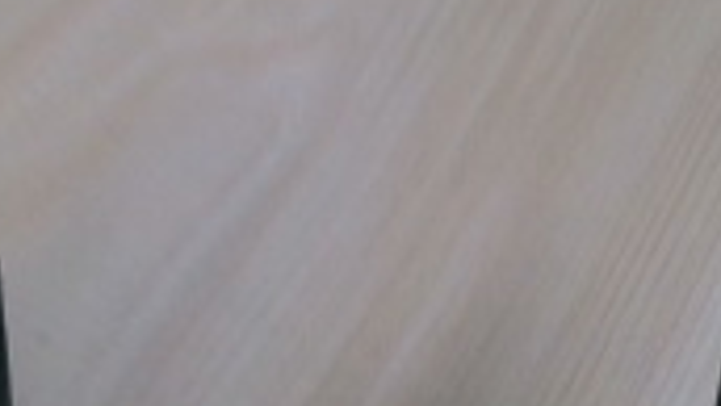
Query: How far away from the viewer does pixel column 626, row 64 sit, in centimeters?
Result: 19.8
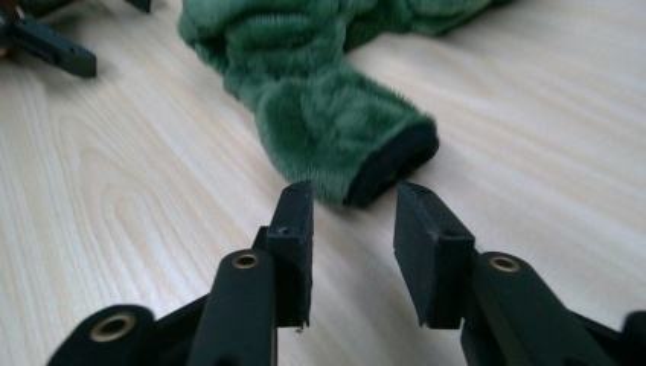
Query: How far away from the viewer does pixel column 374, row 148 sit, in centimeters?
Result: 13.4
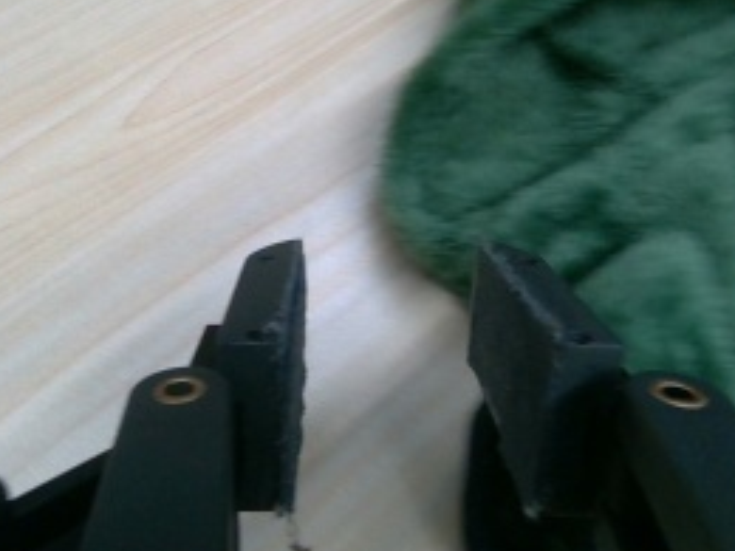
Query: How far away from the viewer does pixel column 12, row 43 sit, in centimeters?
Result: 17.8
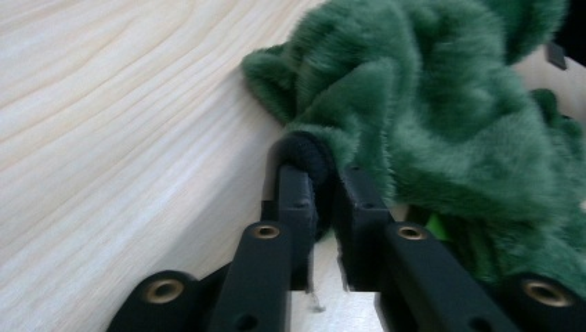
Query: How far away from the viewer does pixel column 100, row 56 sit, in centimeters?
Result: 15.0
